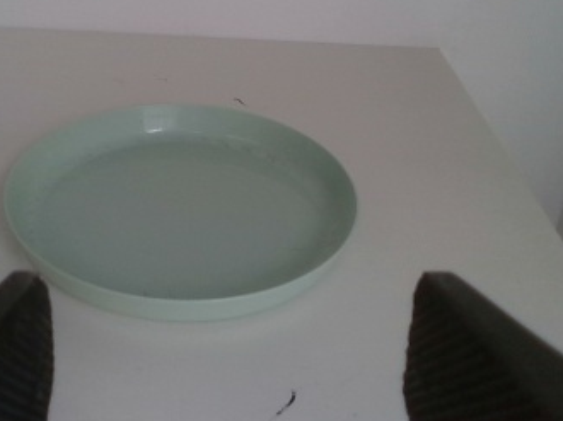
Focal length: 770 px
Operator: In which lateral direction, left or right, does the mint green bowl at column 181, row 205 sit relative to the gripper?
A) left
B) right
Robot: A
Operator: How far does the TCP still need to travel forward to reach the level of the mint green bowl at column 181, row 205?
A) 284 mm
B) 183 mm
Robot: A
